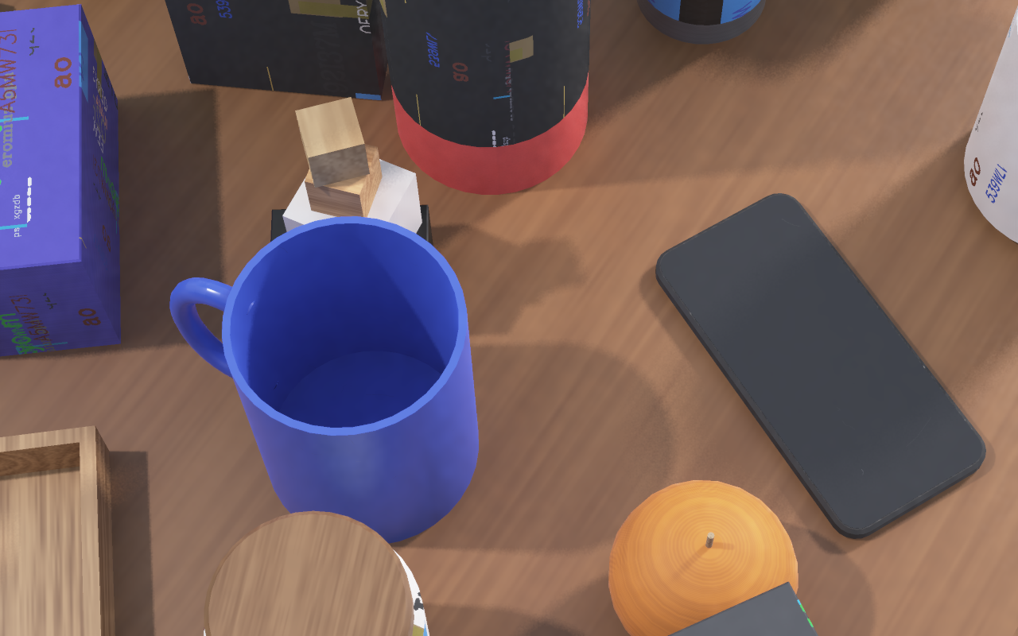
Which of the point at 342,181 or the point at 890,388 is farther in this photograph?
the point at 890,388

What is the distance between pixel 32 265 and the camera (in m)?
0.735

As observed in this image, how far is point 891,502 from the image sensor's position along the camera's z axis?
0.753 meters

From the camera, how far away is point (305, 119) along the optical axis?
27.84 inches

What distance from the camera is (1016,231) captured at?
80.2 cm

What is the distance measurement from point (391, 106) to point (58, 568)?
0.258m

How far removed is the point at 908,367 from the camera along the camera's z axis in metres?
0.780

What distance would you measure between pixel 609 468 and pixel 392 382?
99 mm

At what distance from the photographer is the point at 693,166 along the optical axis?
0.836m

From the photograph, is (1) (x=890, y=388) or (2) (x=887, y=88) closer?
(1) (x=890, y=388)

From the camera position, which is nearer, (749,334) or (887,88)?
(749,334)

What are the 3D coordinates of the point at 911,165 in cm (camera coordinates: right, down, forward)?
(18.1, -6.8, 83.4)

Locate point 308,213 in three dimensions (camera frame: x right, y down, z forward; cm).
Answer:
(-8.0, -4.2, 74.0)

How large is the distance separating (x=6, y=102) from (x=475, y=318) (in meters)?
0.216

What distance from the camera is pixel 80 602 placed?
2.451ft

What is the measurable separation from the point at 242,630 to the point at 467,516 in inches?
6.02

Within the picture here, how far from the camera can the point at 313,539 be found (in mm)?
645
